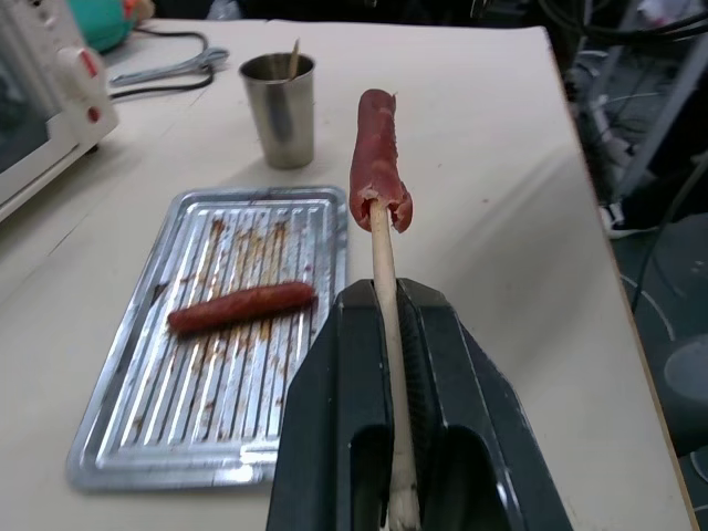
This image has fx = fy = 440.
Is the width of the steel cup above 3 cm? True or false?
True.
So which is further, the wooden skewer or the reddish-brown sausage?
reddish-brown sausage
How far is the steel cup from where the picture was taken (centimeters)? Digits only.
34.3
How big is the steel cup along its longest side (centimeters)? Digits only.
9.7
